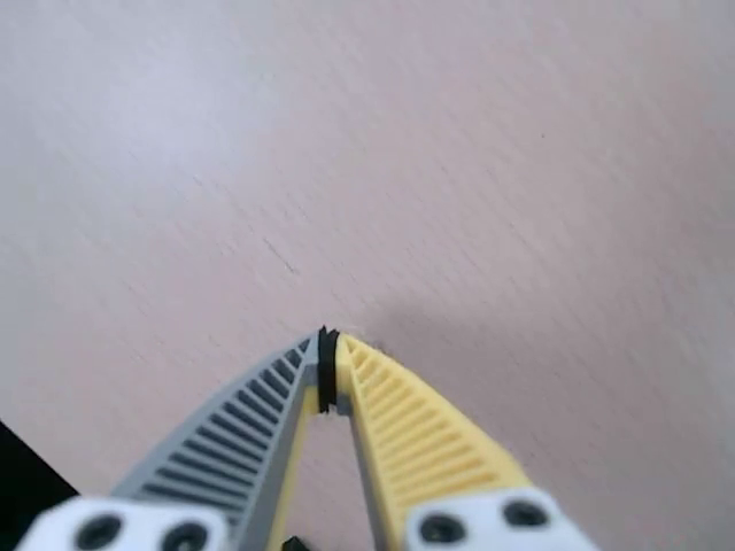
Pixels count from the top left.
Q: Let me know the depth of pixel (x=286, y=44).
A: Roughly 12.6 centimetres from the viewpoint.
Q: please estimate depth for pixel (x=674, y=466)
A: Looks like 14.9 centimetres.
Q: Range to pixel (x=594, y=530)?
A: It's roughly 15.6 centimetres from the lens.
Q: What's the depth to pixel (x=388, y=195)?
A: Estimated at 13.4 centimetres.
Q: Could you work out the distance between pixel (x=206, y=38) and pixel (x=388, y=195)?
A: Roughly 5.9 centimetres.
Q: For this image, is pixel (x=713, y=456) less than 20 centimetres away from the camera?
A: Yes
